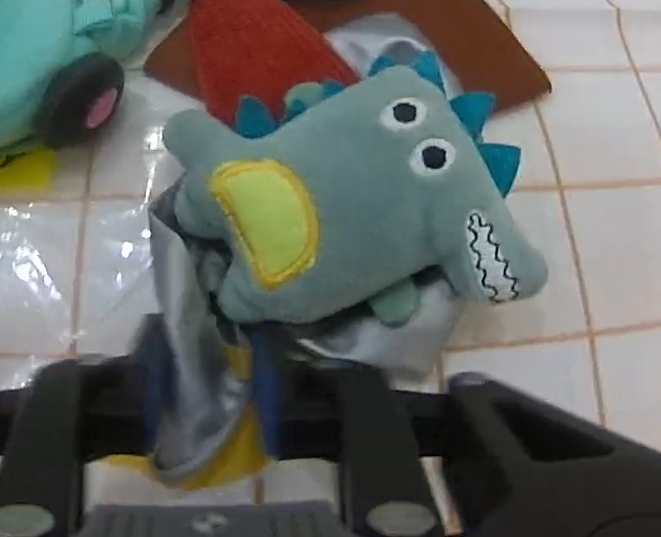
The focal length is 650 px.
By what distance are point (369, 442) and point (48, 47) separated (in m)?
0.146

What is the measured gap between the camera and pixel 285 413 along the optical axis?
9.2cm

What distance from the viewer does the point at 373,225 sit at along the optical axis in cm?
14.7

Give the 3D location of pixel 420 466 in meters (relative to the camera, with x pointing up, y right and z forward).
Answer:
(-0.023, 0.011, 0.073)

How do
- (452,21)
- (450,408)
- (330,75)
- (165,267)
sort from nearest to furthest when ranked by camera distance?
(450,408)
(165,267)
(330,75)
(452,21)

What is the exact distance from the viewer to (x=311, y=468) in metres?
0.158

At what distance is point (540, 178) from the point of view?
7.75 inches

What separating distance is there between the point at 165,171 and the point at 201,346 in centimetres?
6.7

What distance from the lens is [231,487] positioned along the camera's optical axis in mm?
154

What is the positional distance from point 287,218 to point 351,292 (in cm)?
2.2

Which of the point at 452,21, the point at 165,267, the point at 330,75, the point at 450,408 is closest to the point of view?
the point at 450,408

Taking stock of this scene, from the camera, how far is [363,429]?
81 mm

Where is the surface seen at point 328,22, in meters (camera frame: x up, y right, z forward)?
(0.080, 0.001, 0.204)

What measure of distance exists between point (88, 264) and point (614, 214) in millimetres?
160

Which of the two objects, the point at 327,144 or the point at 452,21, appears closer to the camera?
the point at 327,144

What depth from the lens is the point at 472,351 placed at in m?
0.174

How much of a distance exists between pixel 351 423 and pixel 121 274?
0.350 feet

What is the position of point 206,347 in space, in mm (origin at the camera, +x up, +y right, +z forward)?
(-17, -26, 138)

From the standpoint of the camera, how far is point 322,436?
0.090 meters

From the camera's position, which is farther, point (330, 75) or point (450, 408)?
point (330, 75)

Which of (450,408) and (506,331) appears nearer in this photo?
(450,408)

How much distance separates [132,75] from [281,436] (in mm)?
145

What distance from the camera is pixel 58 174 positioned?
0.179 meters
